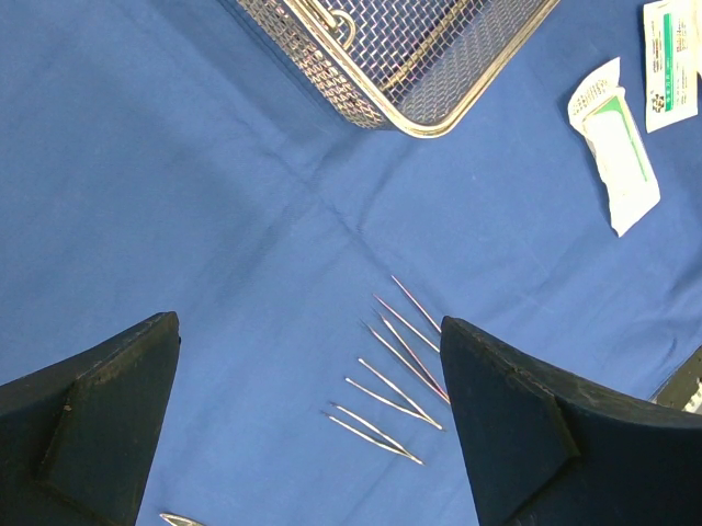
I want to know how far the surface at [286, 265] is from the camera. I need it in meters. Approximately 0.291 m
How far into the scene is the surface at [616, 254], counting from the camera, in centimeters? Approximately 40.6 cm
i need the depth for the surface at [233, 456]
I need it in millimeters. Approximately 303 mm
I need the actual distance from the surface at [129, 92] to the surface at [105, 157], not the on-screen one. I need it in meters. Approximately 0.036 m
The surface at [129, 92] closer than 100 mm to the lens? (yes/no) No
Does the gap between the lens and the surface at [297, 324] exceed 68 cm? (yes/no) No
